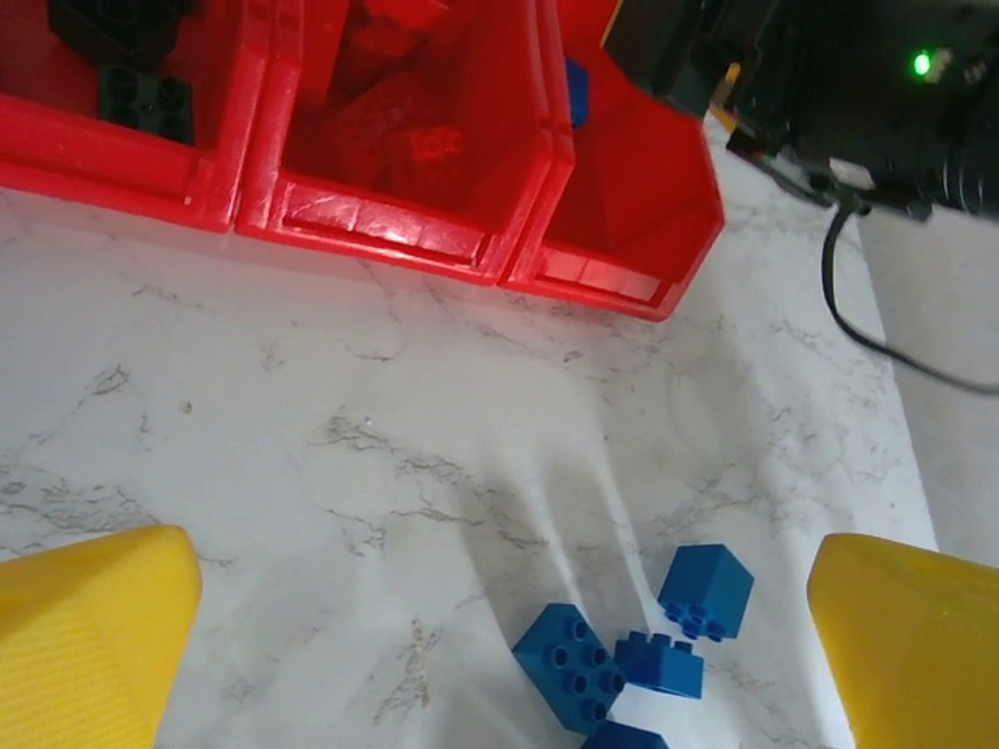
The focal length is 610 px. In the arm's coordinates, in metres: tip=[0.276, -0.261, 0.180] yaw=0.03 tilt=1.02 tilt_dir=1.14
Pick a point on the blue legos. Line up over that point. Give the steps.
Blue legos: at (625, 663)
Where the gripper would land: (238, 577)
Error right in the image ≈ 0.187 m
Error up in the image ≈ -0.037 m
Image right, in the arm's axes = (cos(yaw), sin(yaw)) = (cos(0.03), sin(0.03)) = (1.000, 0.030)
Image up, in the arm's axes = (-sin(yaw), cos(yaw)) = (-0.030, 1.000)
Move = error right * image right + error up * image up = 0.187 * (1.000, 0.030) + (-0.037) * (-0.030, 1.000) = (0.188, -0.031) m
Target = tip + move = (0.276, -0.261) + (0.188, -0.031) = (0.464, -0.292) m
Length of the move = sqrt(0.188^2 + (-0.031)^2) = 0.191 m
Lined up before moving (within 0.02 m)? 0.191 >= 0.02, so no
